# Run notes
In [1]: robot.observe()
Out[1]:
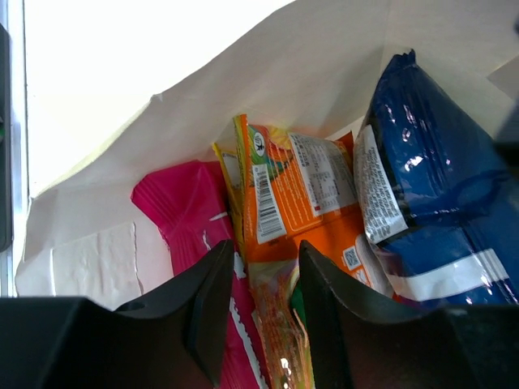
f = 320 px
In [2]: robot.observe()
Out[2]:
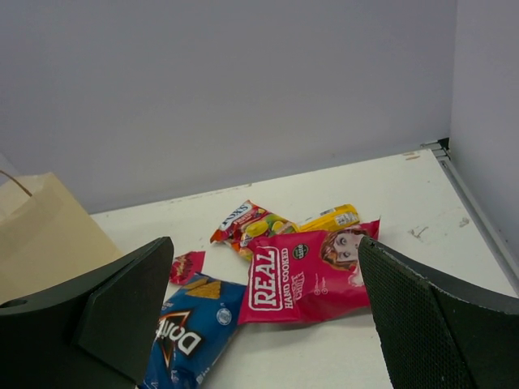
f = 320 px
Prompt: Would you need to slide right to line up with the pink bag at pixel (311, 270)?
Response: Yes

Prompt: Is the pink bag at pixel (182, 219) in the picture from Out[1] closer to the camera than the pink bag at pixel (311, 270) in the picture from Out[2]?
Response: Yes

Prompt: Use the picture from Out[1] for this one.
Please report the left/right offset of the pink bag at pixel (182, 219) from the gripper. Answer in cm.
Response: 4.2 cm left

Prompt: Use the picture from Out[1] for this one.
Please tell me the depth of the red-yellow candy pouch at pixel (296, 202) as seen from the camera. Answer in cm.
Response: 17.8 cm

